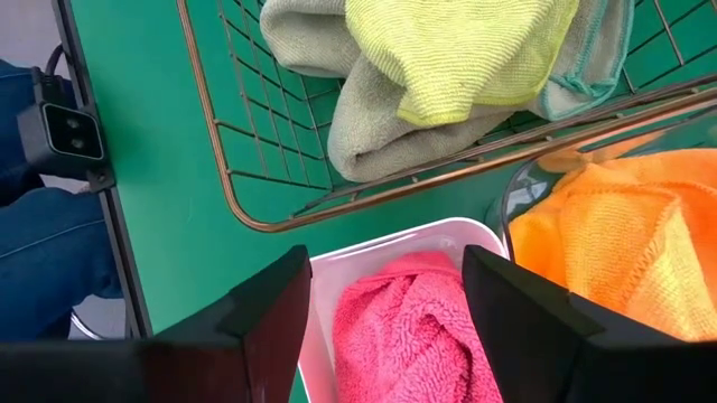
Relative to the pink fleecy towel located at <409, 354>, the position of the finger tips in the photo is higher.
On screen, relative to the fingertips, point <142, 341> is lower.
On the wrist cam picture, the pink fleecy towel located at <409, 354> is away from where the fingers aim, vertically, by 8.8 cm down.
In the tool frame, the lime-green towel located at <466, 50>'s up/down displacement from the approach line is 6.3 cm up.
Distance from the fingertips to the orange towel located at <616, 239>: 13.4 cm.
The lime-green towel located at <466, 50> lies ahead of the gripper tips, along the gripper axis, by 8.6 cm.
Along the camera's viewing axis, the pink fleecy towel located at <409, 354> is 19.3 cm out.
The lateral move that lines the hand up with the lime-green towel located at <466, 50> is 4.0 cm right.
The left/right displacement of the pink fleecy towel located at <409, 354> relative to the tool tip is 1.7 cm right.
